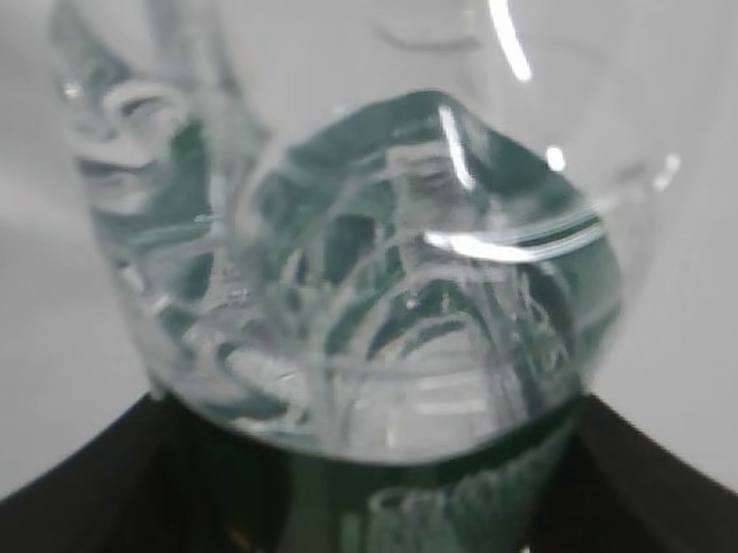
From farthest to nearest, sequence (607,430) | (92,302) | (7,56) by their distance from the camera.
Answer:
(92,302) → (7,56) → (607,430)

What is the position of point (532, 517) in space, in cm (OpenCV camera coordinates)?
(2.5, 3.7, 10.4)

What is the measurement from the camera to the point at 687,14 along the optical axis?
330mm

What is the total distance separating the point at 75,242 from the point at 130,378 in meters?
0.045

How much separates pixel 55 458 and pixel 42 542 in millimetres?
126

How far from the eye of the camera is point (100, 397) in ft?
0.624

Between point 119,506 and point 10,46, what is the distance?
0.134 metres

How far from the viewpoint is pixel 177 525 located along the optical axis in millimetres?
93

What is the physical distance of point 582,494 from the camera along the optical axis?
0.086 metres

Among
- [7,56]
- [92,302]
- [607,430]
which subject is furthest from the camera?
[92,302]

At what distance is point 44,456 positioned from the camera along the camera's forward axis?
0.574ft

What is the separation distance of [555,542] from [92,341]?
139 millimetres

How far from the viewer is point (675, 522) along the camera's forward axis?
69 millimetres

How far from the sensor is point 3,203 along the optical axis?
0.528 feet

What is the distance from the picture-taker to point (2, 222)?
0.161 m

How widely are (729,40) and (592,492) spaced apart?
32.6cm

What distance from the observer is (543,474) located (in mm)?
100

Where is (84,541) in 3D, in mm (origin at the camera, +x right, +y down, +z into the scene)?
(-28, 26, 65)

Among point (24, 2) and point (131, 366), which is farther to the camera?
point (131, 366)

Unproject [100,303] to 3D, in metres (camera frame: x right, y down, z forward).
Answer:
(-0.077, 0.008, 0.189)

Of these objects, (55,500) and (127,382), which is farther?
(127,382)

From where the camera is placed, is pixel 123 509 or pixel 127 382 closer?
pixel 123 509

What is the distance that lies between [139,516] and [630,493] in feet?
0.183
